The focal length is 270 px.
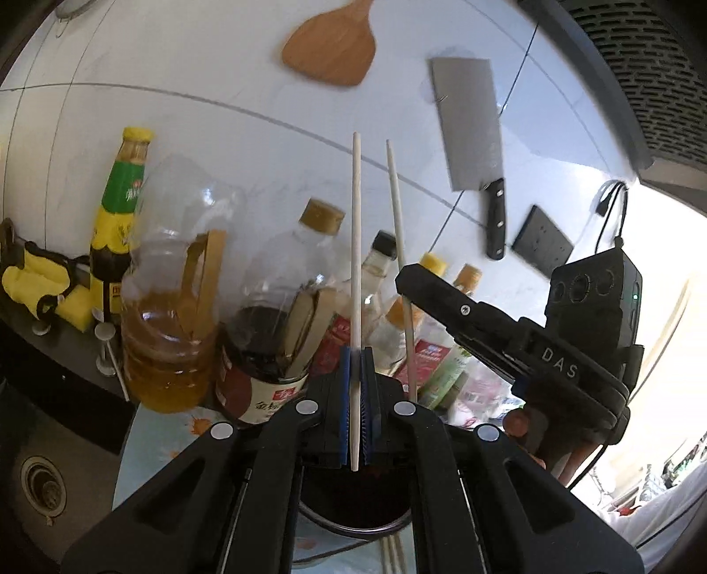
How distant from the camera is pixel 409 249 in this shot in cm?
35.4

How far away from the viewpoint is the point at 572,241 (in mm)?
412

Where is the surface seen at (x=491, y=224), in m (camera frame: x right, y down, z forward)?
(0.198, -0.089, 0.347)

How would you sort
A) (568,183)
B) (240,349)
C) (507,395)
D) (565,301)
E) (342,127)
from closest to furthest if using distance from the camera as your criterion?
(565,301) < (240,349) < (342,127) < (568,183) < (507,395)

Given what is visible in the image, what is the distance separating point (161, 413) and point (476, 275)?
0.42m

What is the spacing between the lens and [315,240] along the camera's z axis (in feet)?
0.74

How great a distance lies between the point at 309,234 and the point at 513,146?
0.32 meters

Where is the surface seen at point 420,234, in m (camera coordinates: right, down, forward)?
(0.088, -0.070, 0.347)

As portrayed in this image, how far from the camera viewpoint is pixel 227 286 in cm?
32.4

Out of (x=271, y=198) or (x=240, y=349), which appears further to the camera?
(x=271, y=198)

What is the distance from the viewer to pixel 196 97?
21.1 cm

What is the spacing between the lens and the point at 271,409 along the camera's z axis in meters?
0.26

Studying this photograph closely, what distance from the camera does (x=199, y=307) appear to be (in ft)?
0.65

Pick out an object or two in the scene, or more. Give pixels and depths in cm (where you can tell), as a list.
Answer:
- dark round pot (354,507)
- counter (58,335)
- cleaver (470,128): 27.7 cm
- wooden spatula (331,48)

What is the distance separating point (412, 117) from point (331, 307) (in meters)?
0.24

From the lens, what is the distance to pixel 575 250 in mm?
425

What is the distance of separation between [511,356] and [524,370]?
14mm

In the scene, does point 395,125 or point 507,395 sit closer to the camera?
point 395,125
